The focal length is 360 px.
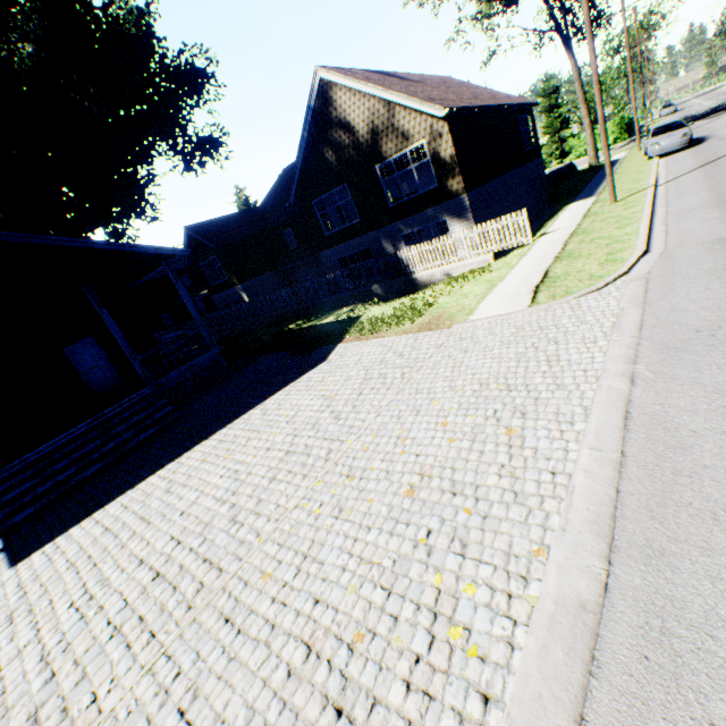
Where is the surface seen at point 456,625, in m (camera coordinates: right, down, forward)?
(0.73, 2.05, 2.83)

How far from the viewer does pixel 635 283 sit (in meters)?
7.21

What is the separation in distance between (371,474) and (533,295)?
20.2 feet

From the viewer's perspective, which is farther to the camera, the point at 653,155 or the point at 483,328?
the point at 653,155

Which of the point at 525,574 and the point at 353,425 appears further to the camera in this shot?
the point at 353,425

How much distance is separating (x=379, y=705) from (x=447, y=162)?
18.4 m

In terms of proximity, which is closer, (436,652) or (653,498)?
(436,652)

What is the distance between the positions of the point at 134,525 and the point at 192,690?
3905mm

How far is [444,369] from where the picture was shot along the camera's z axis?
702 cm

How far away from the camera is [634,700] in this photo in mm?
2127

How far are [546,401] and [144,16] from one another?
34282 millimetres

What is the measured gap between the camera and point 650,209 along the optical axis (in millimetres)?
11430

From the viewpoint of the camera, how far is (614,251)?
9.16 m

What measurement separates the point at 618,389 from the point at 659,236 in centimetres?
724

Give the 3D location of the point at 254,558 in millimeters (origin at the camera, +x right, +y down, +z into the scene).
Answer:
(-1316, 2377, 4410)

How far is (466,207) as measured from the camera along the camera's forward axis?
666 inches

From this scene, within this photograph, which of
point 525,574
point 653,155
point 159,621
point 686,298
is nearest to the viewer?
point 525,574

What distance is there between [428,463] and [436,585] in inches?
64.5

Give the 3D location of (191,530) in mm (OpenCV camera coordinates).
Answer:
(-2593, 2524, 5477)

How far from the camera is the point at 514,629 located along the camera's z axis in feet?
8.77

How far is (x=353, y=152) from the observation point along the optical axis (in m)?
18.7

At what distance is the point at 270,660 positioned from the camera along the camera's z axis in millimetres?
3141

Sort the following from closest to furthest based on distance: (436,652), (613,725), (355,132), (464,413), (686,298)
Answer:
(613,725) → (436,652) → (464,413) → (686,298) → (355,132)
